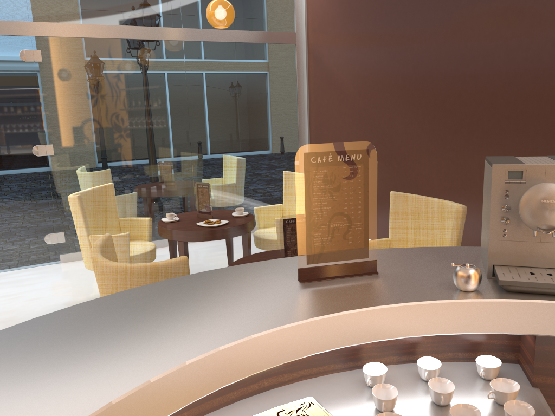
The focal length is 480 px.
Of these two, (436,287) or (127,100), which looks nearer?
(436,287)

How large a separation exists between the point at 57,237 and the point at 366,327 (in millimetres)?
5037

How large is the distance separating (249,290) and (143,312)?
305 millimetres

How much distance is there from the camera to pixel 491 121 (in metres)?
3.79

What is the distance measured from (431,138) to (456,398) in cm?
354

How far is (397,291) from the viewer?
1354mm

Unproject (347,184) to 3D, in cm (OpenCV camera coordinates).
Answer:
(21, -7, 145)

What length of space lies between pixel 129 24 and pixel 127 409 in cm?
538

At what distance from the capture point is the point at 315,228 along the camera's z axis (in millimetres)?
1452

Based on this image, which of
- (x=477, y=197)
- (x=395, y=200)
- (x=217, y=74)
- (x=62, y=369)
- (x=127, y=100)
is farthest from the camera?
(x=217, y=74)

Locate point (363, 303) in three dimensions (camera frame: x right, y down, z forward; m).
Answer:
(0.23, 0.25, 1.28)

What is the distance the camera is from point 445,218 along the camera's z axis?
3212mm

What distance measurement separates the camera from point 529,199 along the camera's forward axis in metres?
1.29

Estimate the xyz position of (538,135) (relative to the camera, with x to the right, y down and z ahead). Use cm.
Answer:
(181, -50, 334)

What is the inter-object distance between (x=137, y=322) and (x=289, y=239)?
169 cm

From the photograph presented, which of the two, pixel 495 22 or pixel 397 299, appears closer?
pixel 397 299

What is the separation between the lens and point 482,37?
380 centimetres

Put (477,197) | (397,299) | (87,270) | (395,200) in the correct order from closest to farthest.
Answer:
(397,299) → (395,200) → (477,197) → (87,270)

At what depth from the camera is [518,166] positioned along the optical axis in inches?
52.9

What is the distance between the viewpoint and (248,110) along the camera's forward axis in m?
6.28

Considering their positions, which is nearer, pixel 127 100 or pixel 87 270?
pixel 87 270

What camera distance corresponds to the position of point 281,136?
21.5 ft

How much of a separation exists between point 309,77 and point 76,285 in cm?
390
